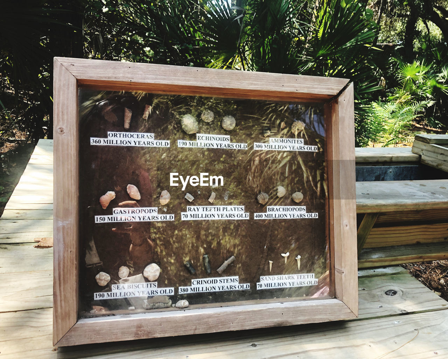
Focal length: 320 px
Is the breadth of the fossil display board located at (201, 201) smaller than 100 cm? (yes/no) yes
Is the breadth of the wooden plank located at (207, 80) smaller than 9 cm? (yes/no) yes
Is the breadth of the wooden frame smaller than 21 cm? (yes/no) no
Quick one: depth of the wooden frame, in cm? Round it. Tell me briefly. About 53 cm from the camera.
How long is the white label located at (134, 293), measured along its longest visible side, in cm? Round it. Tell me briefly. Somewhere around 12 cm.
